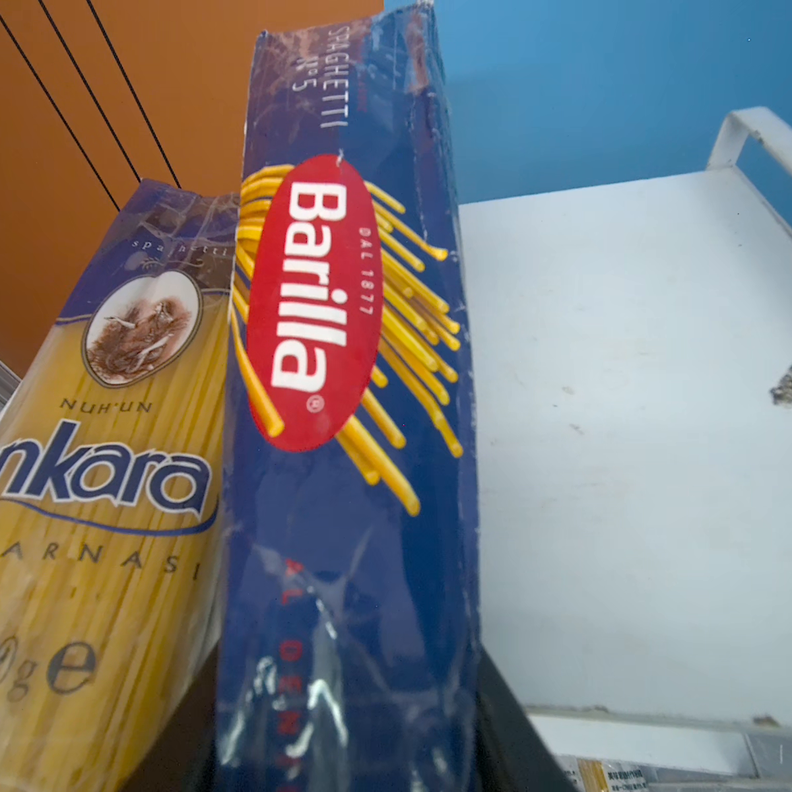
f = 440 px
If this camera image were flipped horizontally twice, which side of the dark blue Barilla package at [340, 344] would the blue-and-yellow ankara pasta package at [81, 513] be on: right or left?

left

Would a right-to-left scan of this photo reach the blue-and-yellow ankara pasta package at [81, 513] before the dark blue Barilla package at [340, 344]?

no

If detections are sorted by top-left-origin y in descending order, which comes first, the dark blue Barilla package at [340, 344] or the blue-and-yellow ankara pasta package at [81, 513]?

the blue-and-yellow ankara pasta package

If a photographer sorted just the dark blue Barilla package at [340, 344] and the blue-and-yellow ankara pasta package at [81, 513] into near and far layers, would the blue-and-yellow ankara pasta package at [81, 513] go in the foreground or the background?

the background

